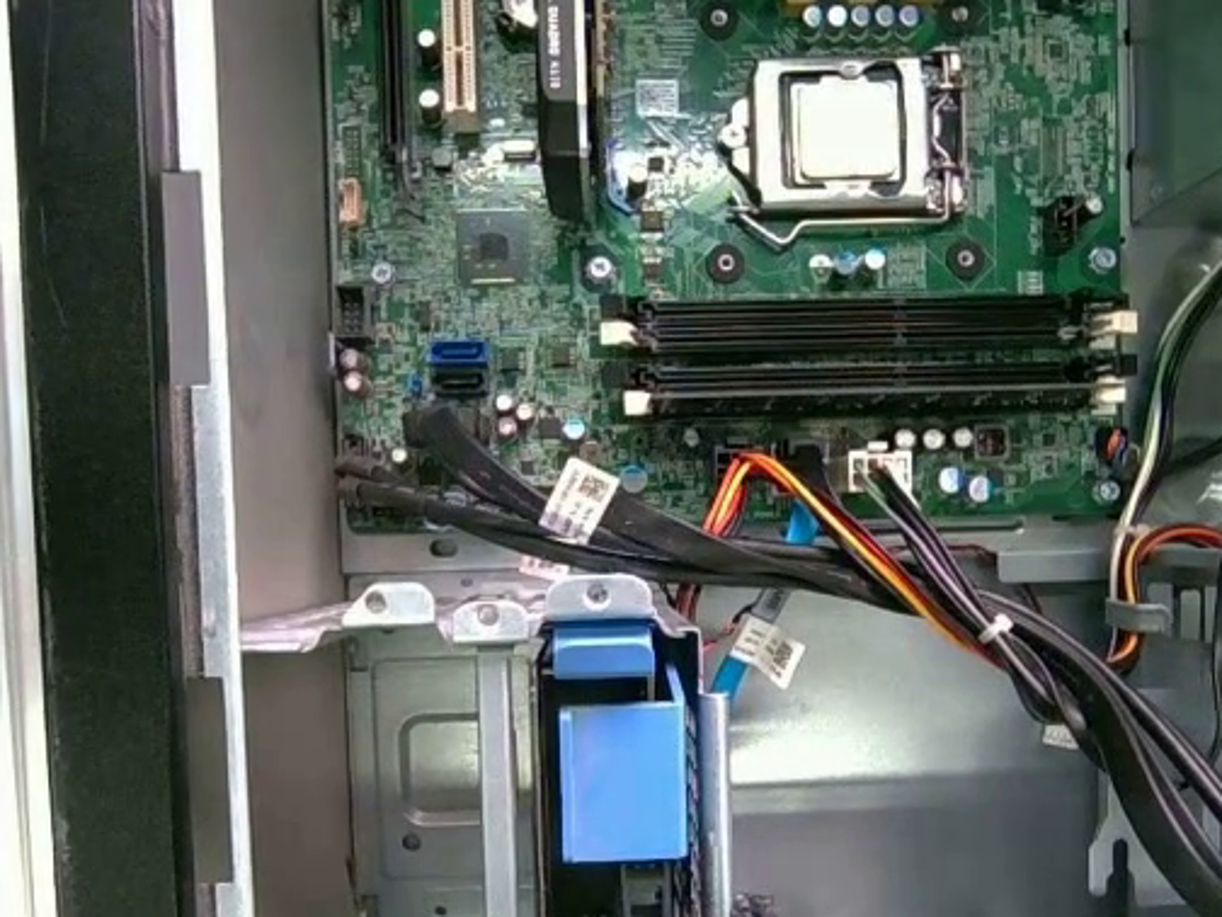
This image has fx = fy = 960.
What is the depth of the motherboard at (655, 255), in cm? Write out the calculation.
Actual span ≈ 24.1 cm
Edges: (335, 255), (1118, 255)
Span in pixels = 1118 − 335 = 783 px
Distance = focal length × actual span / span in pixels = 960 × 24.1 / 783 = 29.5 cm
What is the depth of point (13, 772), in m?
0.31
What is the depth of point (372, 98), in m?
0.29
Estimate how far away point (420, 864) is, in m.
0.31
